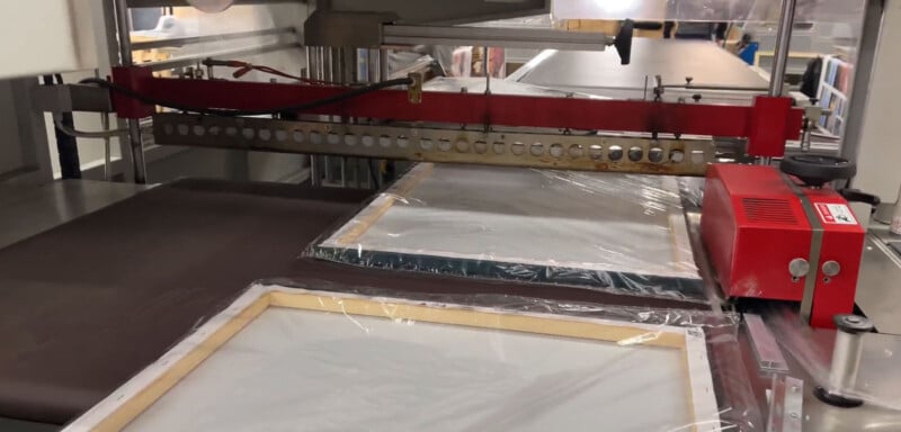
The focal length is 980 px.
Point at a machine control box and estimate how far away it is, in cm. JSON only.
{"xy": [782, 239], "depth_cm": 123.3}
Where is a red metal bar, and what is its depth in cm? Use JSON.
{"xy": [472, 106], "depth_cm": 160.3}
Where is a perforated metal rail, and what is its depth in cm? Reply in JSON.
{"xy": [437, 145], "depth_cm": 160.7}
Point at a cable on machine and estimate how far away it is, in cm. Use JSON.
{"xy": [249, 111], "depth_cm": 167.0}
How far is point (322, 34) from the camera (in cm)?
172.8
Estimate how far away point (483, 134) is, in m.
1.594
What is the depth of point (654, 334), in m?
1.181
